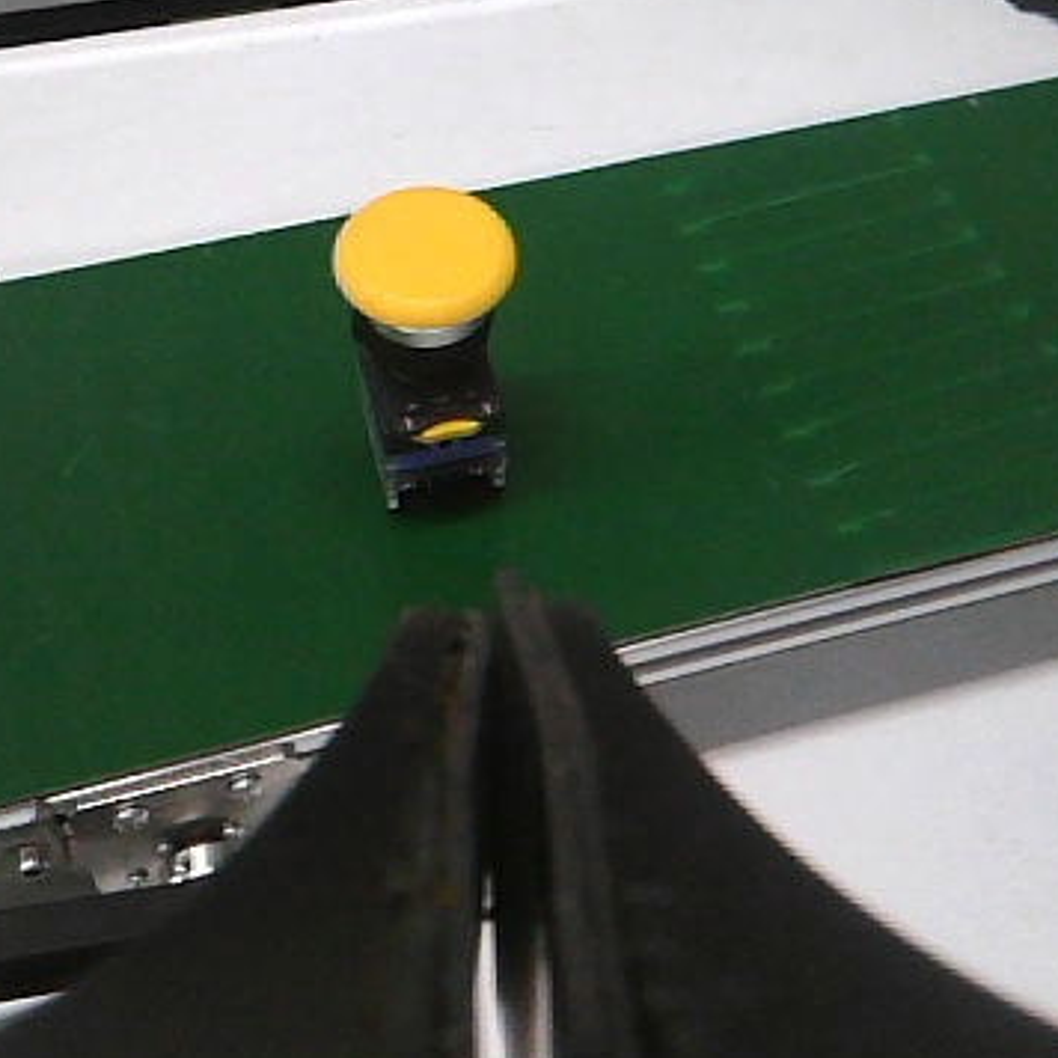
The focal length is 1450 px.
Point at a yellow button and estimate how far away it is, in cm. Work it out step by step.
Position in the image: (426, 257)
Edges: (334, 258), (515, 258)
Size in pixels = 515 - 334 = 181 px
Actual size ≈ 3.6 cm
Depth = focal length × actual size / size in pixels = 1450 × 3.6 / 181 = 28.8 cm
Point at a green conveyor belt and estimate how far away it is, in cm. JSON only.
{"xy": [37, 536], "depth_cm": 34.4}
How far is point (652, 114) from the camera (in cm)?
53.5
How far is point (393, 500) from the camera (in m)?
0.34
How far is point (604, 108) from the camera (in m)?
0.54
